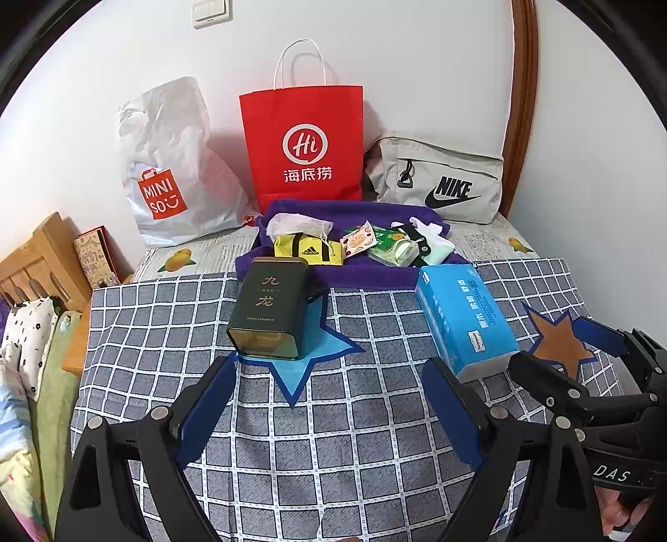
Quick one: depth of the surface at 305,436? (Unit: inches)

9.2 inches

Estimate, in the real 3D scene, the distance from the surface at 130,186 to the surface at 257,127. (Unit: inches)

10.8 inches

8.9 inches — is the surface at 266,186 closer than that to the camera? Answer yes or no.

no

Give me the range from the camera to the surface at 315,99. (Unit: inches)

14.5 inches

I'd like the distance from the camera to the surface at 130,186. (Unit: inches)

13.8 inches

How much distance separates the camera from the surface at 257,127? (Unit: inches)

15.6 inches

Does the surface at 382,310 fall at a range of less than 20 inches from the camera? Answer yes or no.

yes

